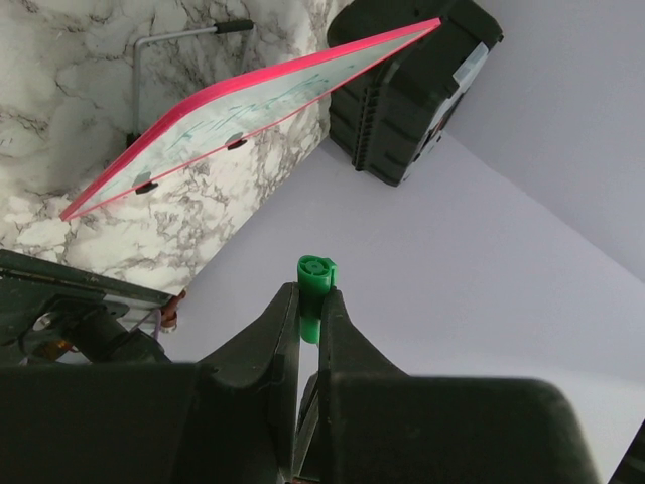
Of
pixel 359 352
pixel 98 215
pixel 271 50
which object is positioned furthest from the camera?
pixel 271 50

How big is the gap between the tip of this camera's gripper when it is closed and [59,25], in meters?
0.284

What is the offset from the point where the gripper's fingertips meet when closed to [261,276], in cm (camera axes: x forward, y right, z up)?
(76.0, -14.0, -5.0)

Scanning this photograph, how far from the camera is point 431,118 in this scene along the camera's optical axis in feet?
1.977

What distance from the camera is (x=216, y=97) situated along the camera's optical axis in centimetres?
19.4

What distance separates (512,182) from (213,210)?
2.321 ft

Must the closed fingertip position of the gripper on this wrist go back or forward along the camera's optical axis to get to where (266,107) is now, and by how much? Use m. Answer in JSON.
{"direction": "forward", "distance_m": 0.199}

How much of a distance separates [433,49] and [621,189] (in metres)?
0.481

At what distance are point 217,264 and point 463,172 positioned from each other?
632 millimetres

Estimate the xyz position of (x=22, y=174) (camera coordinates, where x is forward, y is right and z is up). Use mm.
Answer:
(336, -260, 62)

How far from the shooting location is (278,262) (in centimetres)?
91.7

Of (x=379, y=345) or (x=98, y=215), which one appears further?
(x=379, y=345)

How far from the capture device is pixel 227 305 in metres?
0.895

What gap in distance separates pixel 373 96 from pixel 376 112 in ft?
0.158

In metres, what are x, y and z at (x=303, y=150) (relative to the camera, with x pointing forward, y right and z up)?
(0.888, -0.048, 0.216)

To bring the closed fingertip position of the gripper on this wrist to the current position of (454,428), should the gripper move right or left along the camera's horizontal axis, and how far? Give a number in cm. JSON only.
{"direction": "right", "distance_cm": 1.7}

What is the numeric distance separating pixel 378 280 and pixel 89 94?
697 mm

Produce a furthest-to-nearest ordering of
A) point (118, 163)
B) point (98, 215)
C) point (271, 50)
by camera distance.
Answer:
point (271, 50) > point (98, 215) > point (118, 163)

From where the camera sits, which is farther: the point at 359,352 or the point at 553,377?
the point at 553,377

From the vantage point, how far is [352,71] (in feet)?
1.419

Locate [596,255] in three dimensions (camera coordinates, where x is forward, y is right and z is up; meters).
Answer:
(0.925, 0.641, -0.021)

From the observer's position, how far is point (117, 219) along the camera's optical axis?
49.1 cm

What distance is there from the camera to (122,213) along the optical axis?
492mm

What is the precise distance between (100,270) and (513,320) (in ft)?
2.726

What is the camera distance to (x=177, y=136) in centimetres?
25.2

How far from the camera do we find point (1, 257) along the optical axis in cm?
38.1

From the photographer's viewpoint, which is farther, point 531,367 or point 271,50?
point 531,367
